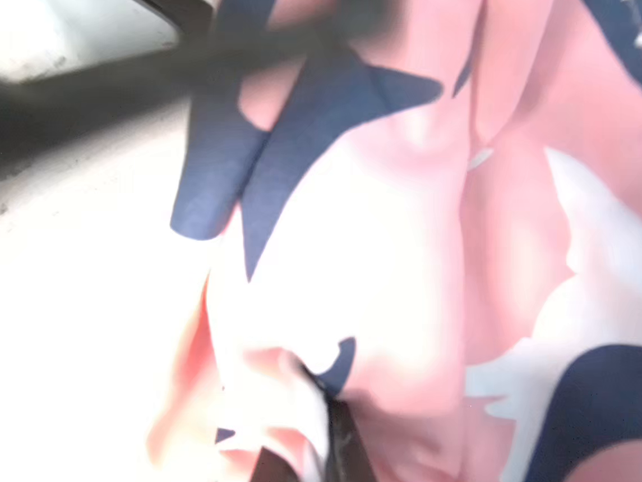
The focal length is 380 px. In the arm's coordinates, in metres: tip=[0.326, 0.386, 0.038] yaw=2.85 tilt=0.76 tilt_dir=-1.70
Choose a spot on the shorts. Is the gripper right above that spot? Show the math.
Shorts: pixel (515, 214)
Spot straight below the gripper: (310, 392)
Error right in the image ≈ 0.061 m
Error up in the image ≈ 0.048 m
Image right, in the arm's axes = (cos(yaw), sin(yaw)) = (cos(2.85), sin(2.85)) = (-0.958, 0.287)
Image up, in the arm's axes = (-sin(yaw), cos(yaw)) = (-0.287, -0.958)
Move = error right × image right + error up × image up = 0.061 × (-0.958, 0.287) + 0.048 × (-0.287, -0.958) = (-0.072, -0.028) m
Goal = tip + move = (0.326, 0.386) + (-0.072, -0.028) = (0.254, 0.358) m
Length of the move = √((-0.072)² + (-0.028)²) = 0.077 m
Lined up (within 0.02 m)? 0.077 ≥ 0.02, so no
